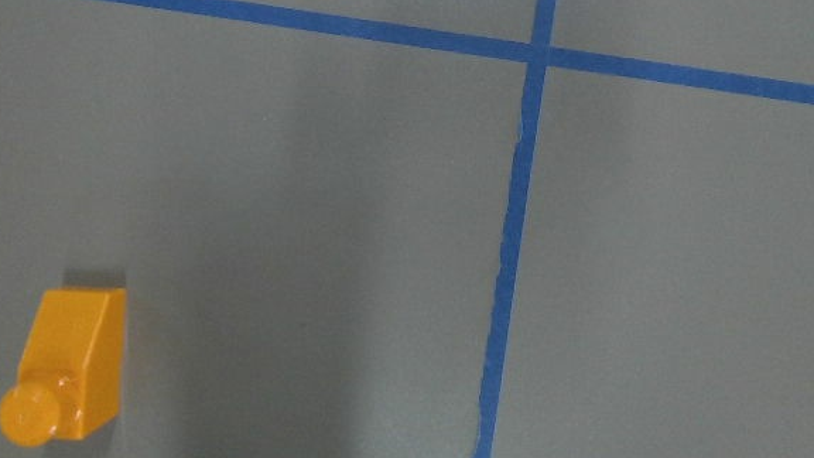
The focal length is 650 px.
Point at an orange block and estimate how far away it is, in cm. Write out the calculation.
Pixel: (64, 396)
Edge pixels: (57, 436), (67, 287)
Size in pixels = √((67 - 57)² + (436 - 287)²) = 149 px
Real size ≈ 6.8 cm
Distance from the camera = focal length × real size / size in pixels = 650 × 6.8 / 149 = 29.7 cm
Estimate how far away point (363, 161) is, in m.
0.334
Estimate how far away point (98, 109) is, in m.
0.333
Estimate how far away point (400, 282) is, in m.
0.332
